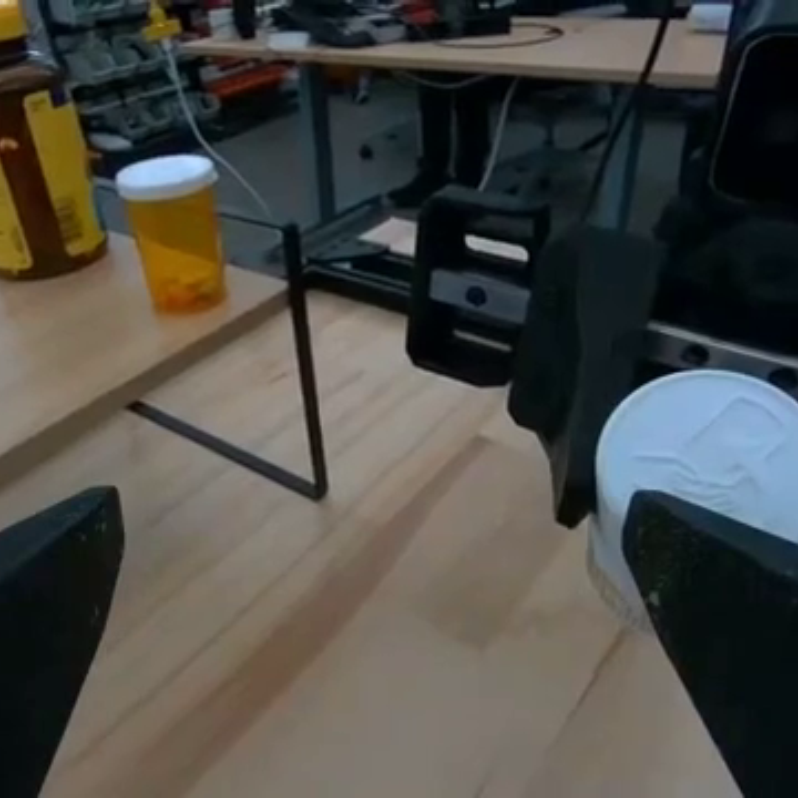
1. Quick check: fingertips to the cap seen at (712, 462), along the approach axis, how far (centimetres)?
2.0
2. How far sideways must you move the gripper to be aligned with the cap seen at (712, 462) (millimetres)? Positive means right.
59
